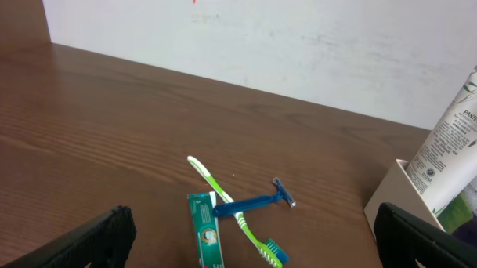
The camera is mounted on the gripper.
(1) If a crop mistakenly cut the white tube out of the photo, which half was kept, left or right?
Solution: left
(2) Would a rule saying the gripper must be to the right of the white tube, in the camera's view, be satisfied?
Solution: no
